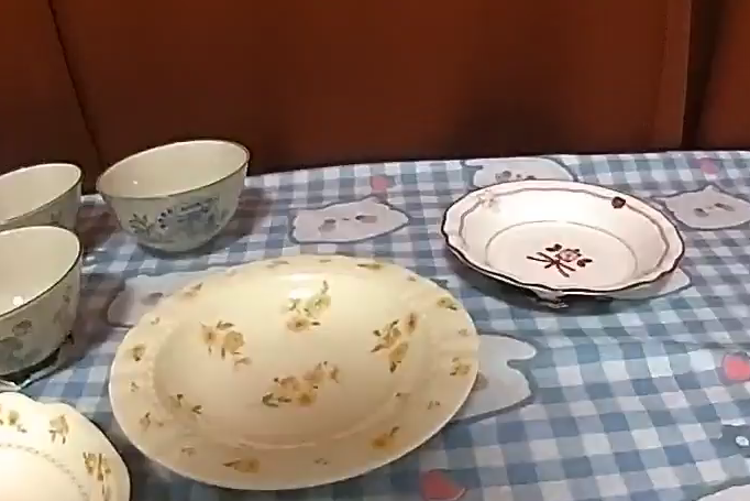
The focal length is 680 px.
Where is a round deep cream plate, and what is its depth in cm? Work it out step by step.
Pixel: (293, 368)
Endpoints: (111, 401), (477, 342)
Size in the image = √((477 − 111)² + (401 − 342)²) = 371 px
Physical size ≈ 20.6 cm
Distance from the camera = focal length × physical size / size in the image = 680 × 20.6 / 371 = 37.8 cm
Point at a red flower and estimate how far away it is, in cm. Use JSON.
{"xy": [562, 241], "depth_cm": 52.7}
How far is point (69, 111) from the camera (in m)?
0.572
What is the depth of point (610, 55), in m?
0.612
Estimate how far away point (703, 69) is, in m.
0.652
